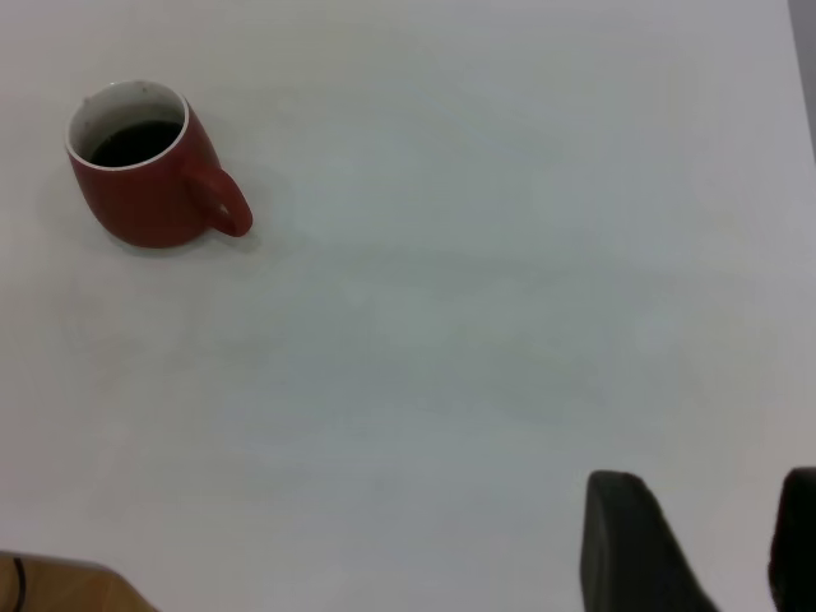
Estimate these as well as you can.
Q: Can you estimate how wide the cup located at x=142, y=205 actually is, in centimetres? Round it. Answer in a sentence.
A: The cup located at x=142, y=205 measures 10 cm across.
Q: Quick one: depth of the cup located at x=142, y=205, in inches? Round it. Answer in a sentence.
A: Along the camera's viewing axis, the cup located at x=142, y=205 is 21 in out.
